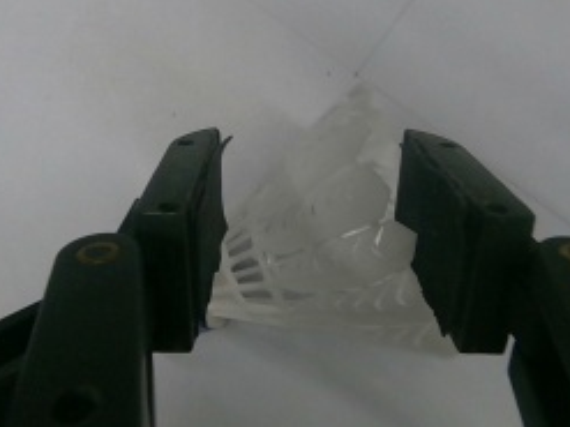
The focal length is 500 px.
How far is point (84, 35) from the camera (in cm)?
15.8
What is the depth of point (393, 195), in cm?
13.6
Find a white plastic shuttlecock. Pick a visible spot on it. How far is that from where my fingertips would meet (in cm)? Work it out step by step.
Where the fingertips would meet: pixel (310, 188), depth ~ 11.2 cm
White plastic shuttlecock: pixel (317, 248), depth ~ 13.2 cm
Forward = object depth - fingertip depth = 13.2 - 11.2 = 2.0 cm
Right of the fingertips ~ 0.3 cm
Down from the fingertips ~ 1.7 cm
Distance = sqrt(forward**2 + right**2 + down**2) = sqrt(2.0**2 + 0.3**2 + 1.7**2) = 2.6 cm
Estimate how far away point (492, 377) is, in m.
0.139
